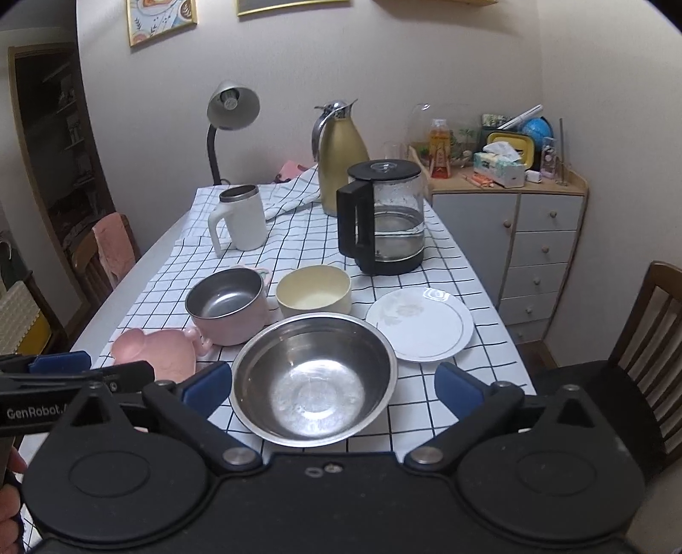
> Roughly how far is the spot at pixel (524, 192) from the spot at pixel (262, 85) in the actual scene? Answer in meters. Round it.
approximately 0.94 m
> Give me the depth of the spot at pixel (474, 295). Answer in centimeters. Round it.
approximately 49 cm
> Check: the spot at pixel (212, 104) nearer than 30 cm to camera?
no
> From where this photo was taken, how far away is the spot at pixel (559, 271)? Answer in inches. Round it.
approximately 39 in
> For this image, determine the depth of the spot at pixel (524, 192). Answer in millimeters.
approximately 812 mm
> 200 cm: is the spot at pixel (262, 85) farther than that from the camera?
no
